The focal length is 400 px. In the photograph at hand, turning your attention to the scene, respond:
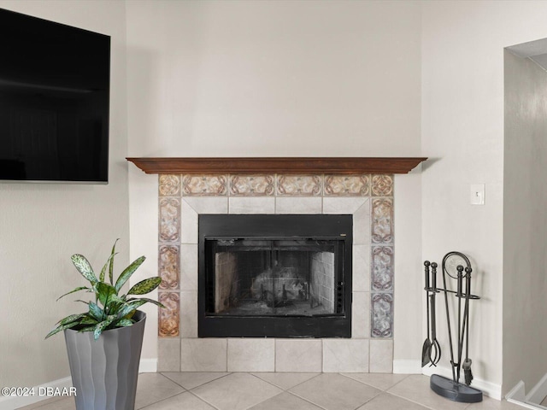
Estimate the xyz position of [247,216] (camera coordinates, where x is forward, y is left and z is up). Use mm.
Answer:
(2439, 157, -70)

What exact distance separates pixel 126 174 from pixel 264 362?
1421 millimetres

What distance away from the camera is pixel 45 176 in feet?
6.72

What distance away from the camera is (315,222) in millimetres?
2441

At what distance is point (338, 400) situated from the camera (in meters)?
2.13

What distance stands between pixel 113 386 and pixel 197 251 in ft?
2.80

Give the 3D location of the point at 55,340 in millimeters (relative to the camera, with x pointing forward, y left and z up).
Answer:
(2230, 1199, -747)

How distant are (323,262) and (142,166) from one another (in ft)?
4.04

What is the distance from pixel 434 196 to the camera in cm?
240

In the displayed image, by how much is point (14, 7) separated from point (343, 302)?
2401 mm

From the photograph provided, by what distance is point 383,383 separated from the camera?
2.32 m

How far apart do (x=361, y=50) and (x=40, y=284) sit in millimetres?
2246

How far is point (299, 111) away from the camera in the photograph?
2.43 meters

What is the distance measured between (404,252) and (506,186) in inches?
26.1

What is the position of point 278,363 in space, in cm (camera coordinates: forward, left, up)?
(246, -3, -97)

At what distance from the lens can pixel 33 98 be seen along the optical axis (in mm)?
1992

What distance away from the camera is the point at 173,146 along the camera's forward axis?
2439 mm

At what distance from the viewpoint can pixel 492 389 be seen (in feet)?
7.18
